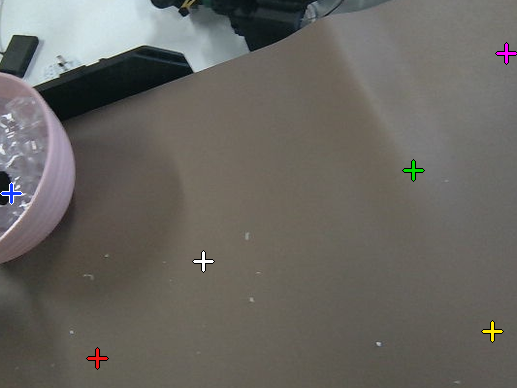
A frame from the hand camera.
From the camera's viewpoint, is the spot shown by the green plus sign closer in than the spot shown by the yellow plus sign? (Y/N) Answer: N
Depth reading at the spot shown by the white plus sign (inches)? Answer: 17.0 inches
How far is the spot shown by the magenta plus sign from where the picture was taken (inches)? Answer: 17.2 inches
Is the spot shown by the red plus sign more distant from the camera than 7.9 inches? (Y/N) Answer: Y
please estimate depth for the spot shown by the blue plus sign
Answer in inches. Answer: 17.2 inches
